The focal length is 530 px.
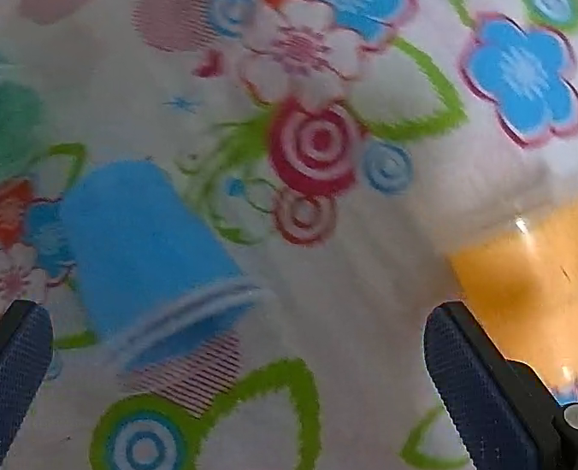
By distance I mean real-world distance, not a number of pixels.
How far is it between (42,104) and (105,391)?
148 millimetres

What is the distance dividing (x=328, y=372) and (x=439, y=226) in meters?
0.088

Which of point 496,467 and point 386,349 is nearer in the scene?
point 496,467

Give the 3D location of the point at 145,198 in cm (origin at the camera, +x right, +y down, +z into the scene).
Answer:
(-5.7, -1.4, 20.4)

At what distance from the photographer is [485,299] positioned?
0.209 m

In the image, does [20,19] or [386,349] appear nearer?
[386,349]

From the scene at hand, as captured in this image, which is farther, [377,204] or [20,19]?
[20,19]

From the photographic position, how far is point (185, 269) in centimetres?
18.5

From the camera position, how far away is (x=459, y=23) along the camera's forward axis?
0.280 m

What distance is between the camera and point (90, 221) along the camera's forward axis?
201mm

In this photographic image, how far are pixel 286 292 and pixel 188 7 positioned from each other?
172 millimetres

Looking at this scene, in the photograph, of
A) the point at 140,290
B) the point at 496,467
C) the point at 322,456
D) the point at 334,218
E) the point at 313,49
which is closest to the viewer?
the point at 496,467

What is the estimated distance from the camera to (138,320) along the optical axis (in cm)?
17.6

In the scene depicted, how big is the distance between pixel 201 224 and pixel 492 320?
12.7 centimetres

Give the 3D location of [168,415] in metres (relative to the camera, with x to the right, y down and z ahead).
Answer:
(-0.055, 0.086, 0.233)

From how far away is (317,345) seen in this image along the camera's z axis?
0.242 m

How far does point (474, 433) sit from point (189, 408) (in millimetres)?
167

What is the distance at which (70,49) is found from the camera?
275 millimetres

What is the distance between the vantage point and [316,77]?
0.889 feet

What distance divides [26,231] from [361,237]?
0.171 meters

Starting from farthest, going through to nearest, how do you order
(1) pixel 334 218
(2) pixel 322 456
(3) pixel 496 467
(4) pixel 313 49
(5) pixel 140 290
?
(4) pixel 313 49 > (1) pixel 334 218 > (2) pixel 322 456 > (5) pixel 140 290 > (3) pixel 496 467

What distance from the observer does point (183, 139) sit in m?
0.263

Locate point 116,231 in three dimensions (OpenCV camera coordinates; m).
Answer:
(-0.066, -0.001, 0.195)
